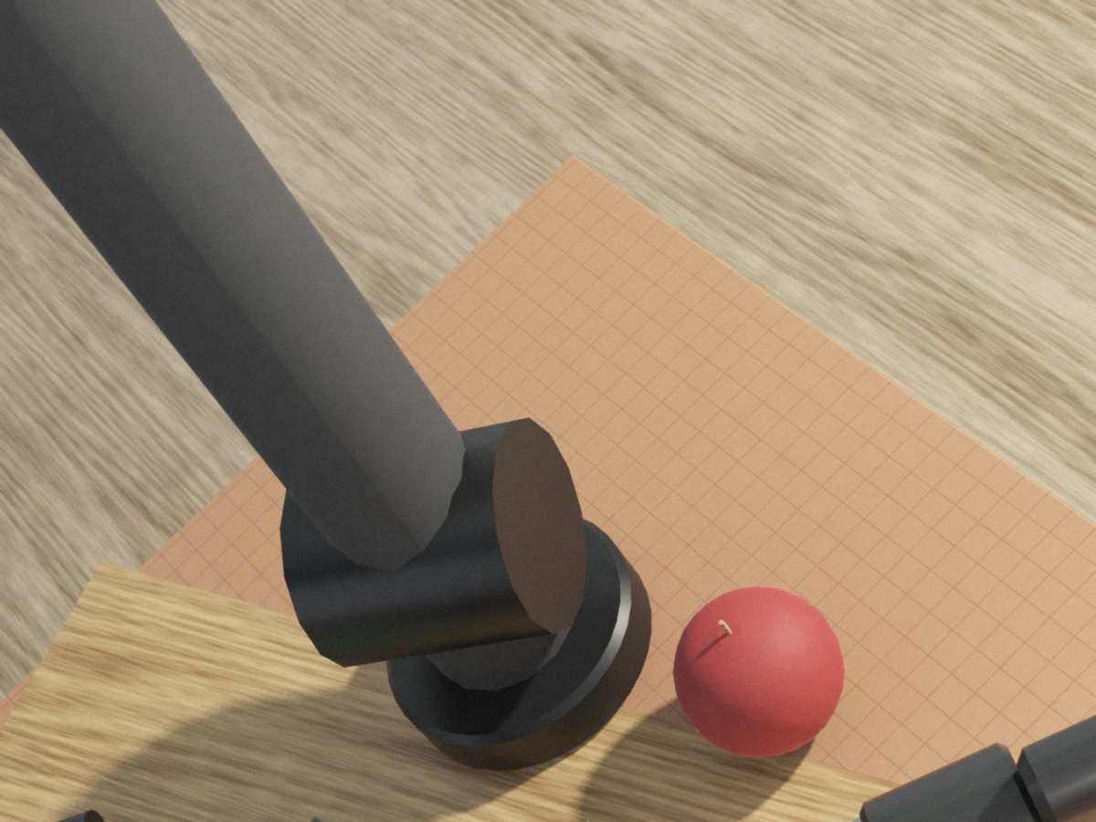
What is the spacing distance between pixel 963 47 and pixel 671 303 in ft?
3.13

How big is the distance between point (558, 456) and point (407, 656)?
124mm

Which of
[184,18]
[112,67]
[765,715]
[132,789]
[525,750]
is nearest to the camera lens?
[112,67]

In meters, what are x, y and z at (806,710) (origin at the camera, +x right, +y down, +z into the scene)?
(0.121, 0.140, 1.244)

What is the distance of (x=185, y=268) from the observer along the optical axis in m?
1.12

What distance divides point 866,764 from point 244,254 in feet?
1.29

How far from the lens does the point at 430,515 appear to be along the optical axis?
4.087 ft

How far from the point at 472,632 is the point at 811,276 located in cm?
106.6

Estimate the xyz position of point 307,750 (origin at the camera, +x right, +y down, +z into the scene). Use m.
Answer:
(-0.129, 0.181, 1.420)

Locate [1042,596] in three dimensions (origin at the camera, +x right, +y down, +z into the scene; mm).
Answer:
(238, 89, 1277)

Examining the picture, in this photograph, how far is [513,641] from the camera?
51.84 inches

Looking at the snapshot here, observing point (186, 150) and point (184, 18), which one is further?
point (184, 18)

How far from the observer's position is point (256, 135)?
2716 millimetres

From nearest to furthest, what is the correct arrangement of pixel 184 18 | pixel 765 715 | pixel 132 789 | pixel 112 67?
pixel 112 67, pixel 765 715, pixel 132 789, pixel 184 18

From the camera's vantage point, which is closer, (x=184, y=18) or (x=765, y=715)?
(x=765, y=715)

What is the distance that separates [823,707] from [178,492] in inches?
51.47

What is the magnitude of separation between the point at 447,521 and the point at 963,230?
1.08m

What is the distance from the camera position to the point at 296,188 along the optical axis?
2.64 m

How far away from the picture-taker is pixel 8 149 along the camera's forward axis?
2.89m

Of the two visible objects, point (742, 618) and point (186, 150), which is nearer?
point (186, 150)

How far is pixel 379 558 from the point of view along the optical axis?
1.26 metres

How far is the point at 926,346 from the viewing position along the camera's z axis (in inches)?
86.04

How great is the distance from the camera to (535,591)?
1268 millimetres
